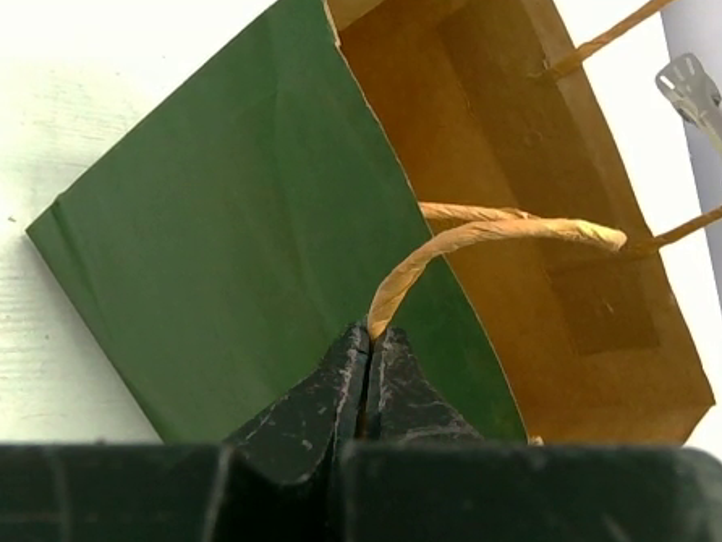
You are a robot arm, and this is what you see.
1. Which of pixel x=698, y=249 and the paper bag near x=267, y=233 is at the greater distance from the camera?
Pixel x=698, y=249 sits farther back.
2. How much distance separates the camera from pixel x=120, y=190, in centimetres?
About 26.1 cm from the camera.
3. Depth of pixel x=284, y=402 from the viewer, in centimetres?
Roughly 9.7 cm from the viewpoint.
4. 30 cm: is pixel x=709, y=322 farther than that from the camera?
Yep.
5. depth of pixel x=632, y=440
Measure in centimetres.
It's about 23.1 cm away.
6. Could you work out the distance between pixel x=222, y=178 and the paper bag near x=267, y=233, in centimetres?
Roughly 2.5 cm in a straight line.
